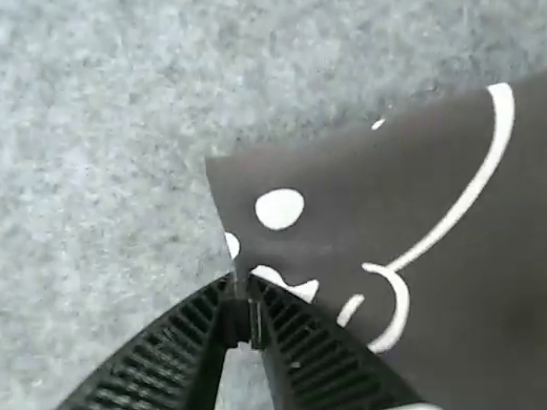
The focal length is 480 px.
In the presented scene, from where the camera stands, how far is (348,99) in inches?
4.80

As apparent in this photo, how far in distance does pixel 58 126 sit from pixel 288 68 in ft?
0.198

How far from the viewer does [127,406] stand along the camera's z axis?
0.083 meters

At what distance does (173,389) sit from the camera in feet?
0.285

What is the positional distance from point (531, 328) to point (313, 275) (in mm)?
56

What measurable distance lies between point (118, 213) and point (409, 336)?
0.082 meters

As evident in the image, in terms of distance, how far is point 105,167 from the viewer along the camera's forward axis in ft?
0.407

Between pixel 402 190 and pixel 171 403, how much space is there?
70 mm

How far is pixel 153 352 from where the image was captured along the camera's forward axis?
0.316 feet

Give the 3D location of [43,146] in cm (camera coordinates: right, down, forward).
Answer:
(-5.9, -1.5, 12.3)

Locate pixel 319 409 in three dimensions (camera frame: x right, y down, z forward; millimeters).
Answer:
(8, 35, 82)

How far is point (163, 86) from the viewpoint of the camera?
0.121 m

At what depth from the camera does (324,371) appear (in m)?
0.091

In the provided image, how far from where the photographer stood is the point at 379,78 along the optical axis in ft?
0.397

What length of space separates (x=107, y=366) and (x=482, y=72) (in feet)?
0.360

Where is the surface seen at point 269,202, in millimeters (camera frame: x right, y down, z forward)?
(-1, -1, 118)

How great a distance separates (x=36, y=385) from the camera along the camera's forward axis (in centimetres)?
13.5

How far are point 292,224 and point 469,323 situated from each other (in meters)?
0.051
